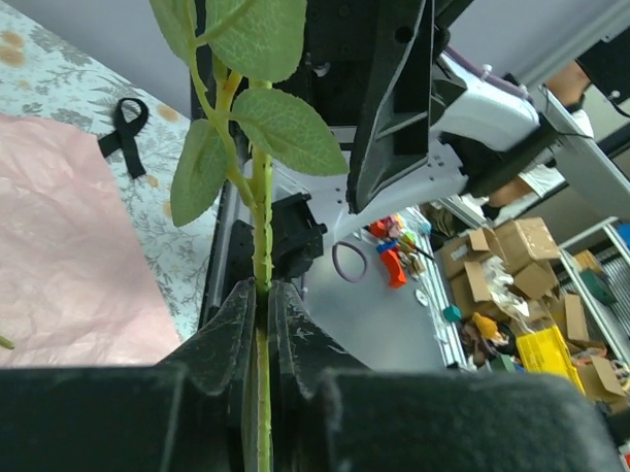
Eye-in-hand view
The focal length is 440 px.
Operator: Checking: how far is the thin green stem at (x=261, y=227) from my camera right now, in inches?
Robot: roughly 4.9 in
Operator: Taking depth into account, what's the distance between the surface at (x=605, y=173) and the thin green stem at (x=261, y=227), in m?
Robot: roughly 0.965 m
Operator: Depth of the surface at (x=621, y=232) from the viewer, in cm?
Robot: roughly 382.7 cm
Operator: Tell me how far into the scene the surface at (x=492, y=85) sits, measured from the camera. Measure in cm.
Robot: roughly 44.5 cm
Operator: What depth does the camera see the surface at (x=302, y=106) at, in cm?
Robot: roughly 10.8 cm
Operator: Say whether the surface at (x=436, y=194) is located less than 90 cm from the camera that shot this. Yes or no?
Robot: yes
